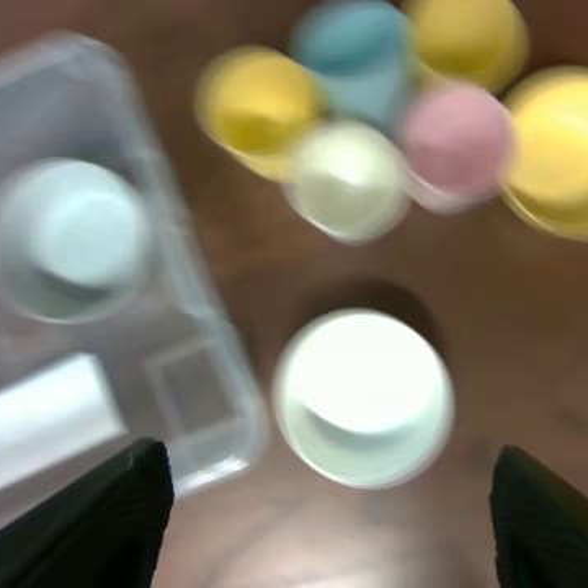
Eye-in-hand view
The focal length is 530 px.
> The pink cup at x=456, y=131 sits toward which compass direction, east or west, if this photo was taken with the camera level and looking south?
west
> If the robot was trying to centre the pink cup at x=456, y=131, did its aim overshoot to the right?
no
